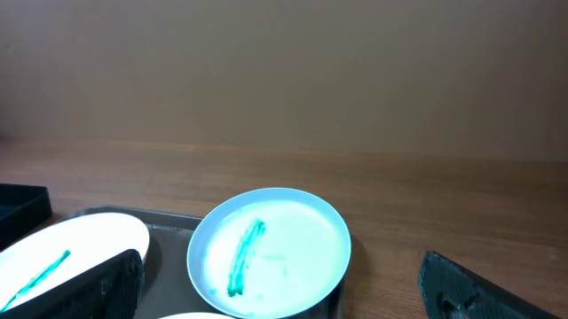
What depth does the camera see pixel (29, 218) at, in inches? ~16.4 in
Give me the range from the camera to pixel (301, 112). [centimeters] ~60.3 cm
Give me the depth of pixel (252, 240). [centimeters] ~35.5 cm
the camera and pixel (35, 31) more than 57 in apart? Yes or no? no
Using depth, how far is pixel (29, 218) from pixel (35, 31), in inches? ~19.1 in
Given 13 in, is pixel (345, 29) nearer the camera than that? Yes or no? no
